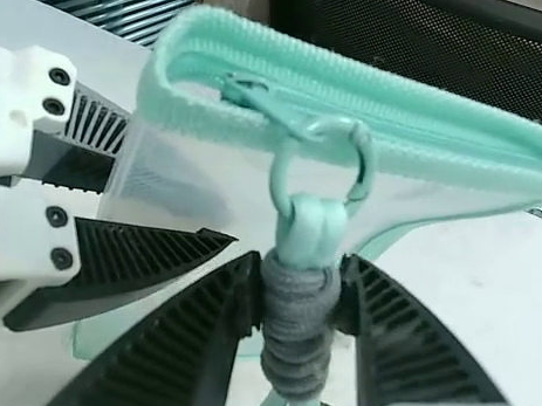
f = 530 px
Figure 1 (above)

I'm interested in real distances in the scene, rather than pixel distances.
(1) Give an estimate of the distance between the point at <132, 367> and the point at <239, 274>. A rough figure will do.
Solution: Approximately 4 cm
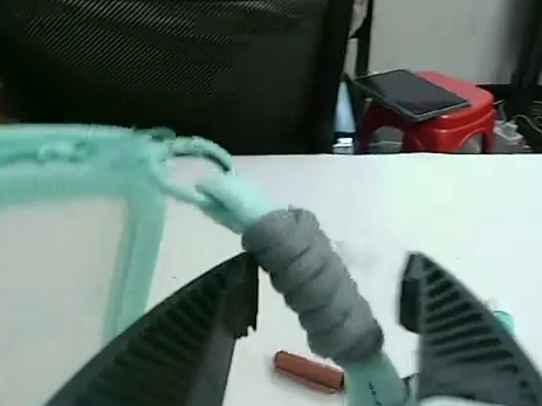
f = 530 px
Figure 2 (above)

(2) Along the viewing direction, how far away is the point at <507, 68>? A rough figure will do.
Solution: Approximately 214 cm
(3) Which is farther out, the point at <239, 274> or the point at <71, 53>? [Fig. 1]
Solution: The point at <71, 53>
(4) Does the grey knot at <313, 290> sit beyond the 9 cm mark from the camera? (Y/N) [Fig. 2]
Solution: Y
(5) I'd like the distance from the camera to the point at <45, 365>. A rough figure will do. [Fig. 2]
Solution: Approximately 34 cm
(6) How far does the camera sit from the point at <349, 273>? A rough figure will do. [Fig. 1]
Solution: Approximately 13 cm
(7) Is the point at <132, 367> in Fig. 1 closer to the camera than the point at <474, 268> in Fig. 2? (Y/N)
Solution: Y
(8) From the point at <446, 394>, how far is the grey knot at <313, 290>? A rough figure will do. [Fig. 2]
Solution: Approximately 5 cm
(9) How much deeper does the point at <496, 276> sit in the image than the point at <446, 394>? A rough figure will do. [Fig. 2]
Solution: Approximately 30 cm
